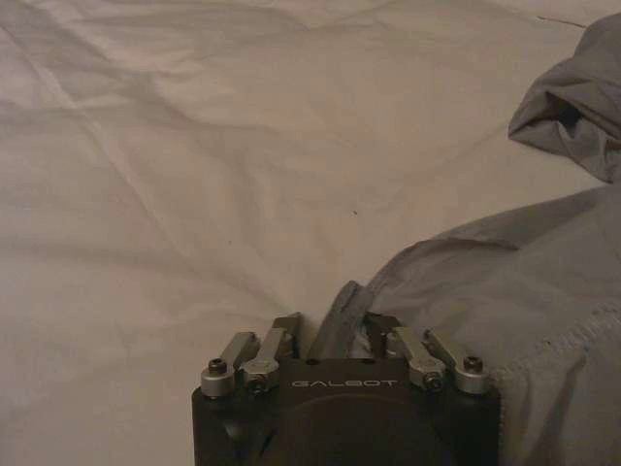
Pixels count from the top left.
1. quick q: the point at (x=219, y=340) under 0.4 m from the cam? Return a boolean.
True
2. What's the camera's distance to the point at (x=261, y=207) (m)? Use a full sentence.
In camera coordinates, the point at (x=261, y=207) has a depth of 0.265 m.
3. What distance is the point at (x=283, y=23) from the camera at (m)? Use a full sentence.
The point at (x=283, y=23) sits 0.509 m from the camera.
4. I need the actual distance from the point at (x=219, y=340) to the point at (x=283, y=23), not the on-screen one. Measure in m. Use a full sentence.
The point at (x=219, y=340) and the point at (x=283, y=23) are 0.461 m apart.
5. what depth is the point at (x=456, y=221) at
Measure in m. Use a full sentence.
The estimated depth of the point at (x=456, y=221) from the camera is 0.257 m.
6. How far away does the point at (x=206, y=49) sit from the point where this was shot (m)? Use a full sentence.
Looking through the camera, the point at (x=206, y=49) is about 0.439 m away.
